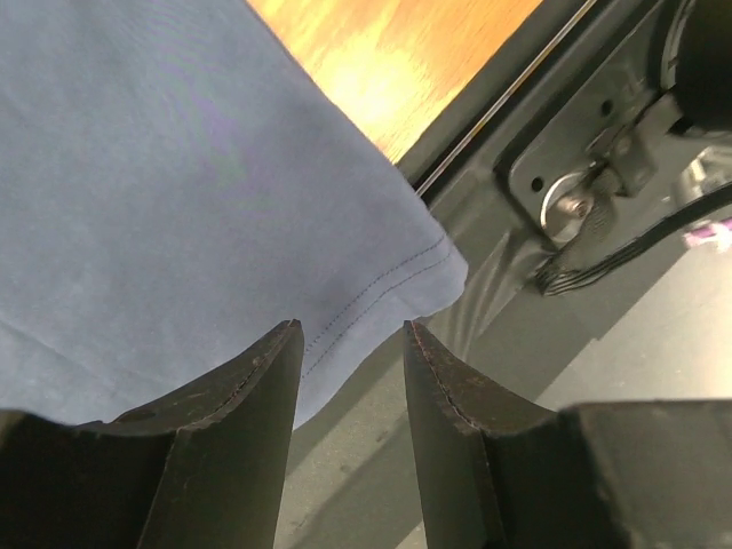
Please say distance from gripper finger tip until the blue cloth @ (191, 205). 6.7 centimetres
